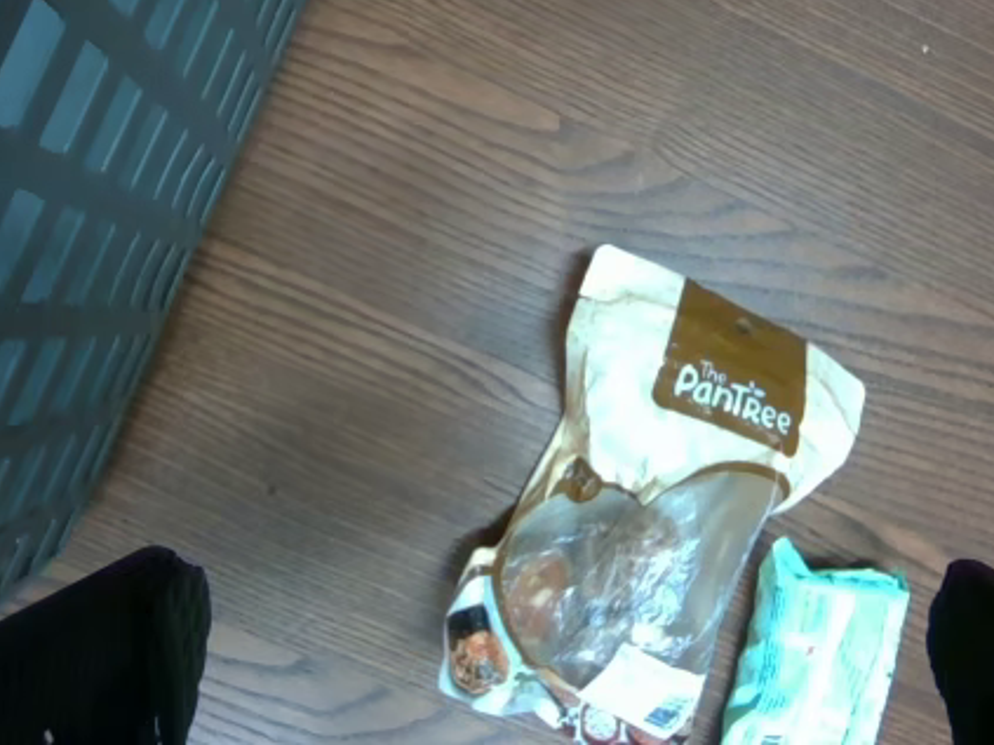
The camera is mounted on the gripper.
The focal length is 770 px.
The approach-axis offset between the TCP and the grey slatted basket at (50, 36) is 104 mm.
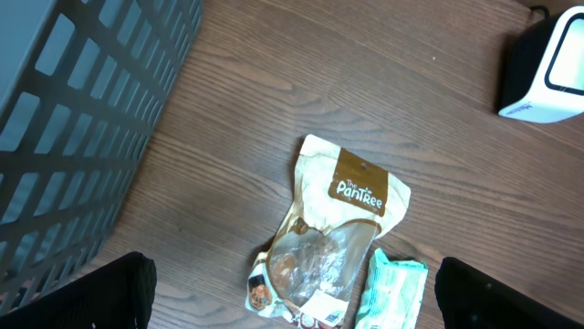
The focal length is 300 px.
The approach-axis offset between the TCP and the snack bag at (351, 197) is 211 mm.
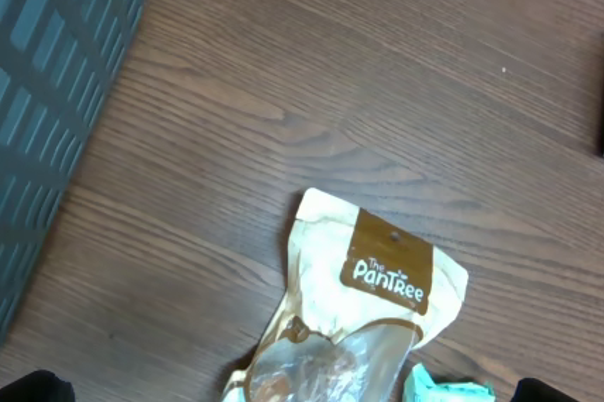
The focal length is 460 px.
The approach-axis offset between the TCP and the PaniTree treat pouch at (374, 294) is 209 mm.
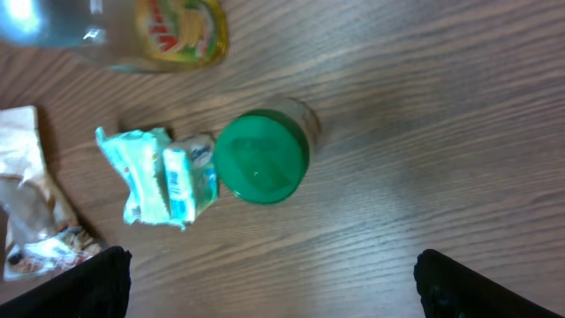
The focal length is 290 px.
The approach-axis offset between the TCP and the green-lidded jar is 106 mm.
